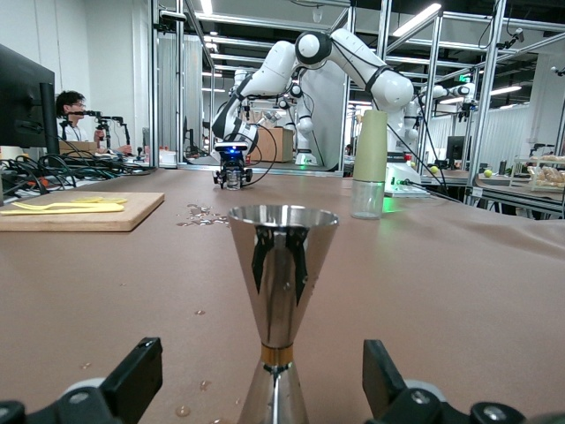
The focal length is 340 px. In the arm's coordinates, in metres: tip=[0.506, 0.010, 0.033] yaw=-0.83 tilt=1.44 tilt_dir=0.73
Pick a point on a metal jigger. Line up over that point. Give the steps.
Metal jigger: at (283, 242)
Going straight down, the gripper lands at: (263, 358)
Offset right in the image ≈ 0.007 m
Offset up in the image ≈ -0.022 m (measured parallel to the ground, though from here the point appears above the landing spot)
Image right, in the arm's axes = (cos(yaw), sin(yaw)) = (cos(-0.83), sin(-0.83)) = (0.675, -0.738)
Image up, in the arm's axes = (-sin(yaw), cos(yaw)) = (0.738, 0.675)
Move = offset right × image right + offset up × image up = 0.007 × (0.675, -0.738) + (-0.022) × (0.738, 0.675) = (-0.012, -0.020) m
New position = tip + move = (0.506, 0.010) + (-0.012, -0.020) = (0.494, -0.010) m
Length of the move = √((-0.012)² + (-0.020)²) = 0.023 m
Lined up before moving (within 0.02 m)? 0.023 ≥ 0.02, so no
